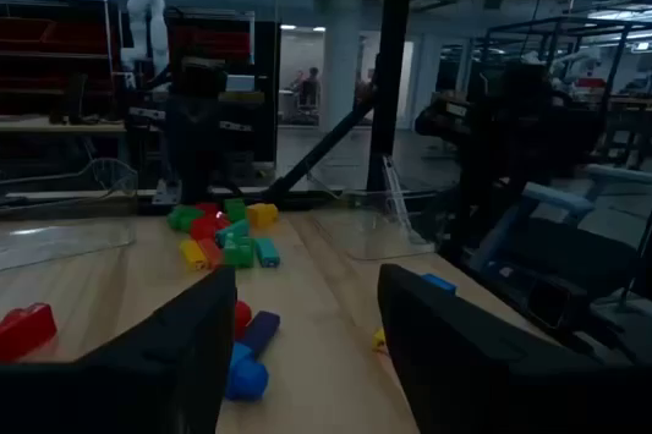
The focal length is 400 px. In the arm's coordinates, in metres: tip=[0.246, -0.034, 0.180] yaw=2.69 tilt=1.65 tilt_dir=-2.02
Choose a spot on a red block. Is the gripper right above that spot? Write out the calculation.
Red block: at (25, 330)
Spot straight below the gripper: below the image
Offset right in the image ≈ -0.240 m
Offset up in the image ≈ 0.217 m
Image right, in the arm's axes = (cos(yaw), sin(yaw)) = (cos(2.69), sin(2.69)) = (-0.900, 0.436)
Image up, in the arm's axes = (-sin(yaw), cos(yaw)) = (-0.436, -0.900)
Move = offset right * image right + offset up * image up = -0.240 * (-0.900, 0.436) + 0.217 * (-0.436, -0.900) = (0.121, -0.300) m
Target = tip + move = (0.246, -0.034) + (0.121, -0.300) = (0.367, -0.334) m
Length of the move = sqrt(0.121^2 + (-0.300)^2) = 0.323 m
Lined up (within 0.02 m)? 0.323 >= 0.02, so no
